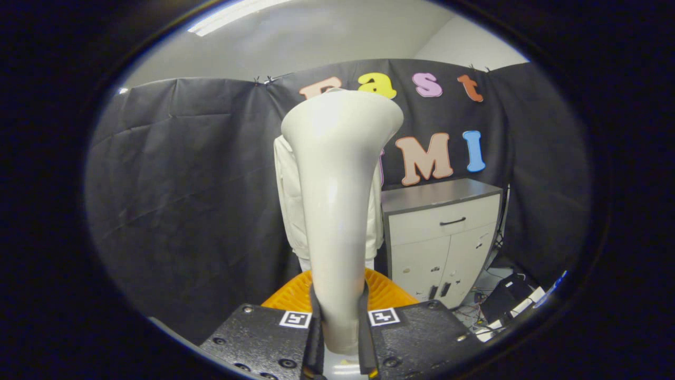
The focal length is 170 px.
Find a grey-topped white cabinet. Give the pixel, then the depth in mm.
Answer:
(443, 232), 570 mm

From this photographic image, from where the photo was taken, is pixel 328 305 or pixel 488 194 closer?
pixel 328 305

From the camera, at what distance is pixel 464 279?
62.7cm

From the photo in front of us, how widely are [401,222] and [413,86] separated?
934 mm

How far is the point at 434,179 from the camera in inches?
37.05

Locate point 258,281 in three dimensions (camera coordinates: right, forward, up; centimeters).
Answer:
(-41.5, 68.9, -47.7)

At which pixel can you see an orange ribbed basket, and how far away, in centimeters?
[295, 295], 8.9 centimeters

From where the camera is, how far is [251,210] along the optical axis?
0.738 meters

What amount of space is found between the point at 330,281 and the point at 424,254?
65.2cm

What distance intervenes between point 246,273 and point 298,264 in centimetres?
29.3

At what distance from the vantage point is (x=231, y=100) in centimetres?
63.8

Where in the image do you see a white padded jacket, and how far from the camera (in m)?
[289, 200], 0.678 m

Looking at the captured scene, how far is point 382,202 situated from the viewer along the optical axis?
0.702 m

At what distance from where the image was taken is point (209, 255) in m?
0.522

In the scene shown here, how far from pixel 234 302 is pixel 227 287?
0.347 feet

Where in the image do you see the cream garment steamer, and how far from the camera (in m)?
(337, 211), 0.092 m

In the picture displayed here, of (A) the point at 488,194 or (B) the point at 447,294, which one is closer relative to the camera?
(A) the point at 488,194

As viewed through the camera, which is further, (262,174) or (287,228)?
(262,174)

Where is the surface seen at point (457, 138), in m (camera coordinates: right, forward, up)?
(0.712, 0.839, 0.419)

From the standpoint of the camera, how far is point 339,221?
0.092 metres

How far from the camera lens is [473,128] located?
796mm
